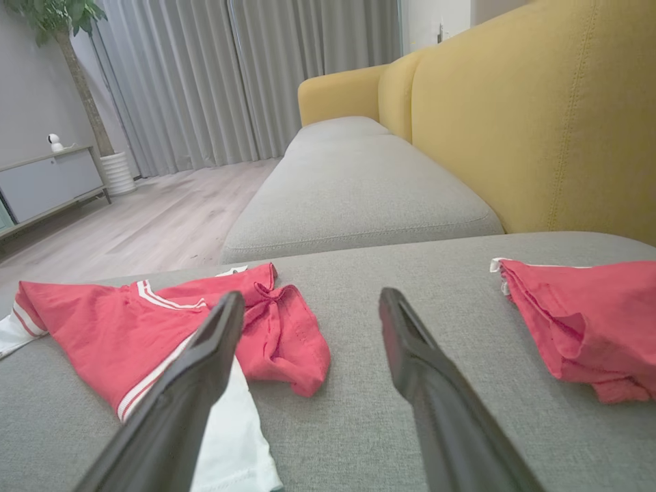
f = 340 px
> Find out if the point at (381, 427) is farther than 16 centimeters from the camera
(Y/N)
Y.
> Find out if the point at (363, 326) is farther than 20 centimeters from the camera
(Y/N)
Y.
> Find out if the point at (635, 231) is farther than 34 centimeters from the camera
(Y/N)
Y.
